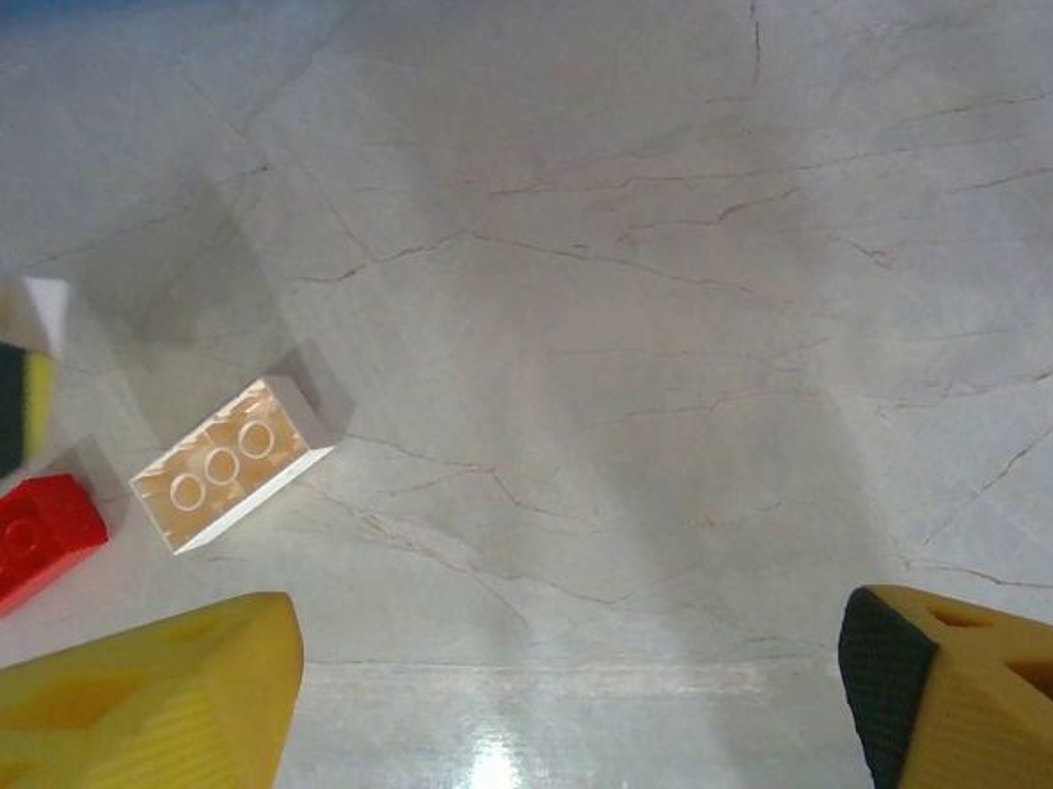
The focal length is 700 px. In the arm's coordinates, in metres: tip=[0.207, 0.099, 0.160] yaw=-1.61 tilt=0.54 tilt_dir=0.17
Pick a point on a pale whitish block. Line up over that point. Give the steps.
Pale whitish block: pixel (267, 434)
Spot straight below the gripper: (623, 495)
Error right in the image ≈ -0.121 m
Error up in the image ≈ 0.022 m
Image right, in the arm's axes = (cos(yaw), sin(yaw)) = (cos(-1.61), sin(-1.61)) = (-0.039, -0.999)
Image up, in the arm's axes = (-sin(yaw), cos(yaw)) = (0.999, -0.039)
Move = error right × image right + error up × image up = -0.121 × (-0.039, -0.999) + 0.022 × (0.999, -0.039) = (0.027, 0.120) m
Goal = tip + move = (0.207, 0.099) + (0.027, 0.120) = (0.234, 0.219) m
Length of the move = √(0.027² + 0.120²) = 0.123 m
Lined up before the move (within 0.02 m)? 0.123 ≥ 0.02, so no
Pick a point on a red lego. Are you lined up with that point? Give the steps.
Red lego: pixel (54, 526)
Spot straight below the gripper: (623, 495)
Error right in the image ≈ -0.205 m
Error up in the image ≈ -0.010 m
Image right, in the arm's axes = (cos(yaw), sin(yaw)) = (cos(-1.61), sin(-1.61)) = (-0.039, -0.999)
Image up, in the arm's axes = (-sin(yaw), cos(yaw)) = (0.999, -0.039)
Move = error right × image right + error up × image up = -0.205 × (-0.039, -0.999) + (-0.010) × (0.999, -0.039) = (-0.002, 0.205) m
Goal = tip + move = (0.207, 0.099) + (-0.002, 0.205) = (0.205, 0.304) m
Length of the move = √((-0.002)² + 0.205²) = 0.205 m
Lined up (within 0.02 m)? 0.205 ≥ 0.02, so no
